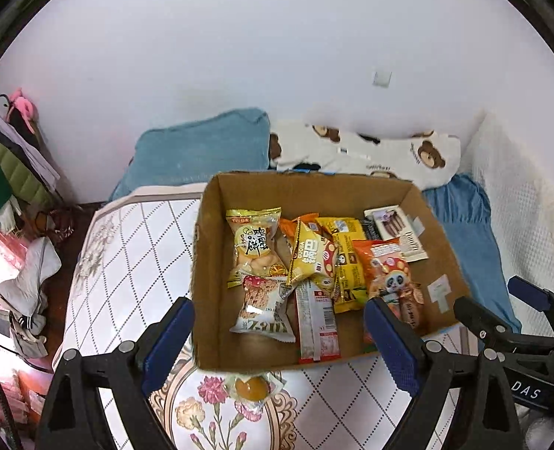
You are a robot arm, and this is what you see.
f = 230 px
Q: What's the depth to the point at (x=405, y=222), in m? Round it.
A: Maybe 0.34 m.
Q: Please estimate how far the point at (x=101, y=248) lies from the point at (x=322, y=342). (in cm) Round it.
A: Straight line: 44 cm.
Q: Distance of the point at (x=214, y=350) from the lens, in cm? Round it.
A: Close to 23 cm.
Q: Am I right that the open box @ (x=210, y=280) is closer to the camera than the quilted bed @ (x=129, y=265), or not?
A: Yes
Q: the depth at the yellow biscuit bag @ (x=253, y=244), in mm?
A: Looks like 312 mm.
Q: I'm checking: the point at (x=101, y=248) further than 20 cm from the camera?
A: Yes
